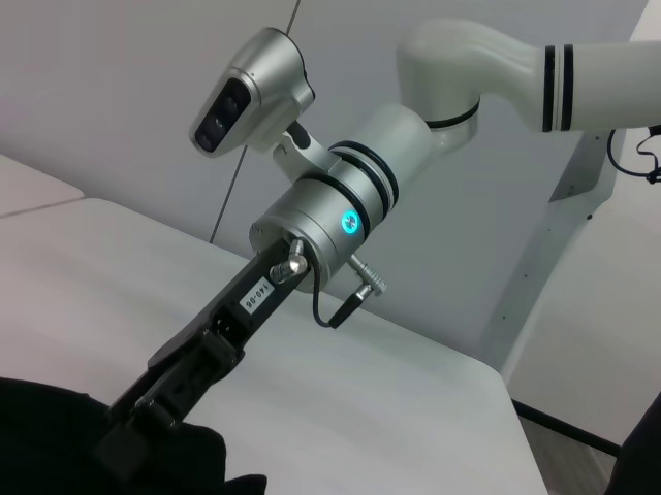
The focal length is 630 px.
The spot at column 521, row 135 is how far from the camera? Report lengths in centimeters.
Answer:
The depth is 76cm.
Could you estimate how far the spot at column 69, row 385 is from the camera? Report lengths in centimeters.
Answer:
42cm or so.
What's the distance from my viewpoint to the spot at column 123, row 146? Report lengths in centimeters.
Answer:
Estimated at 83cm.
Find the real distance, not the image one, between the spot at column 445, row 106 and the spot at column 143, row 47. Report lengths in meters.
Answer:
Best guess: 0.47m.
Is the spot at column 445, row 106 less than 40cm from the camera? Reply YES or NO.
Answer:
NO.
